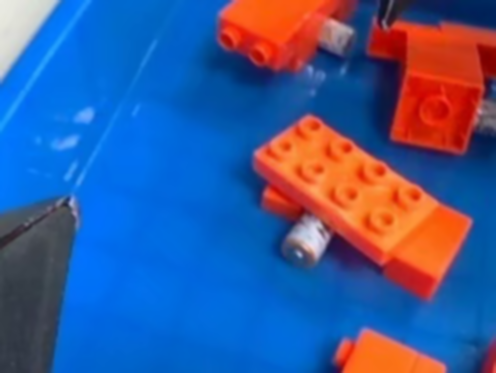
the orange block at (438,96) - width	1.2 in.
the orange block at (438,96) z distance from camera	10.5 in.
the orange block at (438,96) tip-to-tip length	1.7 in.
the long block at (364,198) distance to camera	9.5 in.
